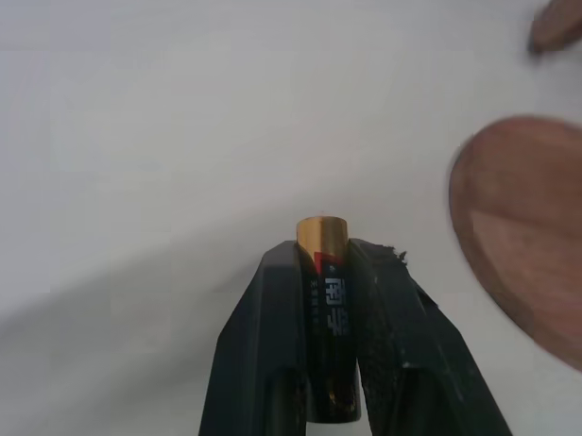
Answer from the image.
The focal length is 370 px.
(1) How far is the spot at pixel <581, 322> from where the picture was taken? In cm, please. Reply in plain English.
Solution: Roughly 15 cm from the viewpoint.
(2) the spot at pixel <472, 298> further than 8 cm from cam
Solution: yep
(3) What distance separates the spot at pixel <544, 262> from the spot at pixel <399, 273>? In cm, please. Reply in plain English.
Solution: Roughly 12 cm in a straight line.
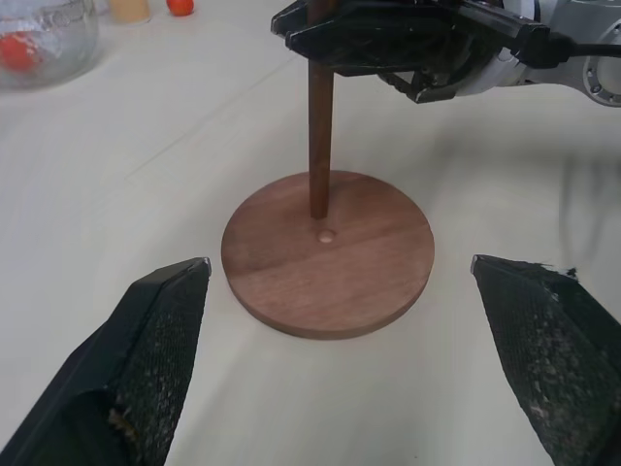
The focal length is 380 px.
(4) How far is the spot at pixel <161, 426> from where the picture was taken? In cm, please. Reply in plain English.
Solution: Roughly 7 cm from the viewpoint.
(5) the spot at pixel <136, 159> further than 19 cm from cam
Solution: yep
(6) What distance separates the spot at pixel <546, 197> from the spot at pixel <438, 234>? In cm, please. Reply in plain English.
Solution: Roughly 10 cm in a straight line.
